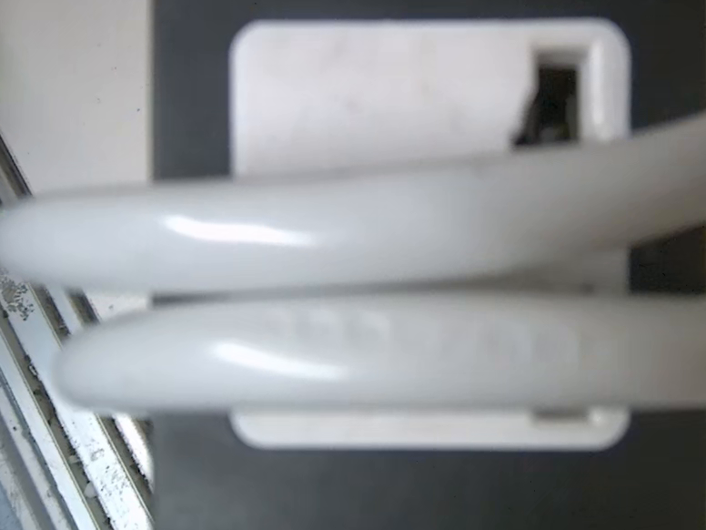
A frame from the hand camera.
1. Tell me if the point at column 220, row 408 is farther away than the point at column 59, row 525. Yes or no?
no
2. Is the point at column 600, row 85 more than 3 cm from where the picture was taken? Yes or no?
yes
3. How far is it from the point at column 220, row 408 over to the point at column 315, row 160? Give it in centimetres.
2 cm
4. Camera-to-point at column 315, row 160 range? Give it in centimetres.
6 cm
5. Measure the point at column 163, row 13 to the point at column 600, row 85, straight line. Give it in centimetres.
4 cm
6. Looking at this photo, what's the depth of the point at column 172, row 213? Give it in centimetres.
5 cm
